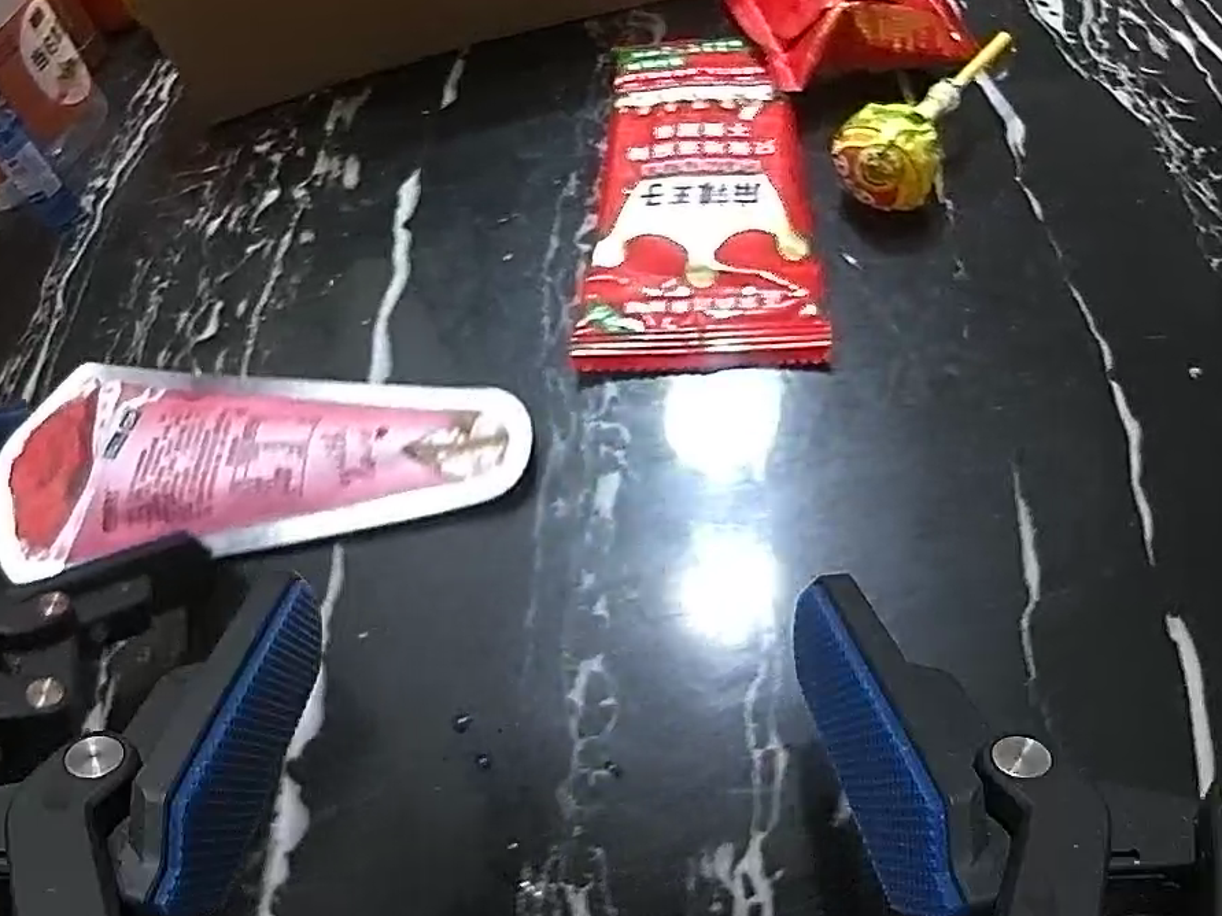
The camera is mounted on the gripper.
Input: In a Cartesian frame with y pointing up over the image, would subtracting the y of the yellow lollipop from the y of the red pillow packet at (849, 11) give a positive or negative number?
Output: positive
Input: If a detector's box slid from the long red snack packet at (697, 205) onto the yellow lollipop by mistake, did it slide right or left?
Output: right
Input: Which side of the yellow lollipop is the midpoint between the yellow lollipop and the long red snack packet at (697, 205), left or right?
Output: left
